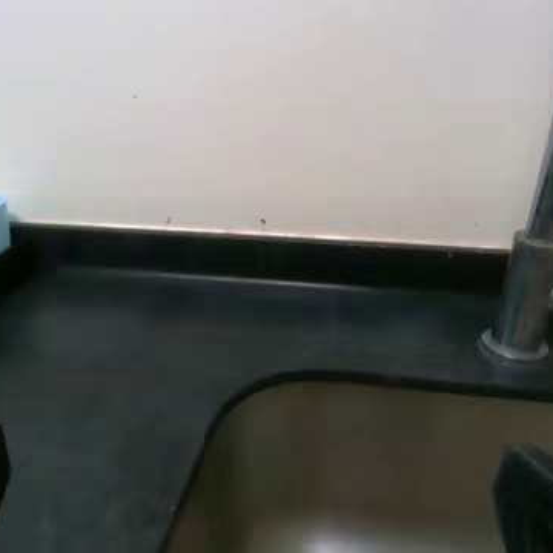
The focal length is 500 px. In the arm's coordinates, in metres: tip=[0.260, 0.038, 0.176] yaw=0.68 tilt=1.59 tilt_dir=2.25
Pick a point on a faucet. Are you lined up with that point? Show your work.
Faucet: pixel (515, 338)
Where the gripper would land if it went straight down: below the image
Gap right in the image: about 0.191 m
Gap up in the image: about 0.248 m
Image right, in the arm's axes = (cos(yaw), sin(yaw)) = (cos(0.68), sin(0.68)) = (0.778, 0.629)
Image up, in the arm's axes = (-sin(yaw), cos(yaw)) = (-0.629, 0.778)
Move = gap right * image right + gap up * image up = 0.191 * (0.778, 0.629) + 0.248 * (-0.629, 0.778) = (-0.007, 0.313) m
Target = tip + move = (0.260, 0.038) + (-0.007, 0.313) = (0.253, 0.351) m
Distance to move = sqrt((-0.007)^2 + 0.313^2) = 0.313 m
Lined up (within 0.02 m)? 0.313 >= 0.02, so no
